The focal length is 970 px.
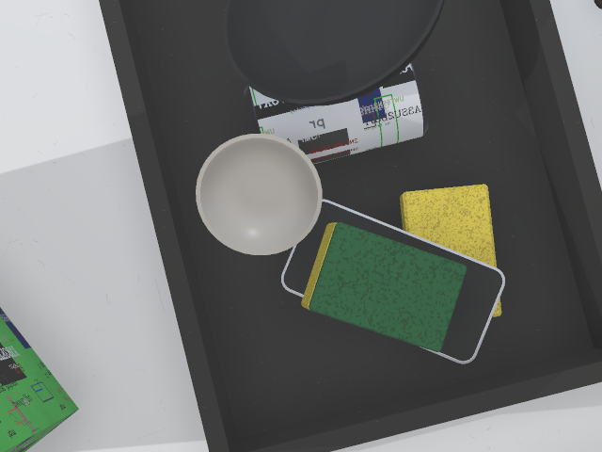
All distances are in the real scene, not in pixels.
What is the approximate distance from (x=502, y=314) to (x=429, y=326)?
102 millimetres

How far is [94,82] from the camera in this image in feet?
2.411

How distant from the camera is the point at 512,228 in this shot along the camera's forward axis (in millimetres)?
726

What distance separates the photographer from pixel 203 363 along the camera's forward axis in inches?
25.50

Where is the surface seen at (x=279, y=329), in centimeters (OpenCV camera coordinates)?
(-1.6, 7.7, 72.1)

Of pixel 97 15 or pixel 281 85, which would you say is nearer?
pixel 281 85

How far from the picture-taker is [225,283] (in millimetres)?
723

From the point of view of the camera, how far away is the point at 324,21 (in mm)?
689

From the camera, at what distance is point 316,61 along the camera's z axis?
0.678 metres

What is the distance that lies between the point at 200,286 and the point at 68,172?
0.133 metres

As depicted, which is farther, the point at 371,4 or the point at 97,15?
the point at 97,15

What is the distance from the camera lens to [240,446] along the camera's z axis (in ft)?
2.218

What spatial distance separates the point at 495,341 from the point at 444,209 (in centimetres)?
10.9

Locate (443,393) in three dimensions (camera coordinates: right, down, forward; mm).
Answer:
(101, 118, 685)

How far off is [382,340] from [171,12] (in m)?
0.294

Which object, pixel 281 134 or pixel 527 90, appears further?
pixel 527 90

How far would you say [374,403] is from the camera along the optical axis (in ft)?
2.355
